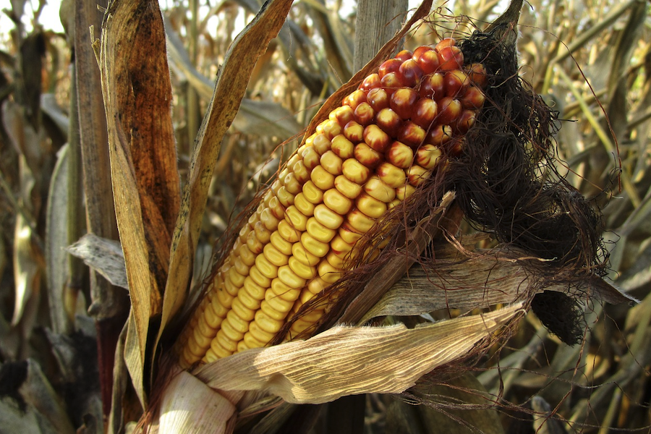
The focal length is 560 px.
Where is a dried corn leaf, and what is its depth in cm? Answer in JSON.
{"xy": [352, 359], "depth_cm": 20.2}
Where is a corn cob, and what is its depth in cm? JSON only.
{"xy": [336, 197], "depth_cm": 21.8}
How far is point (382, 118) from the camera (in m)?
0.213
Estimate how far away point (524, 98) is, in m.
0.216
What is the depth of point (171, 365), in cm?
27.0
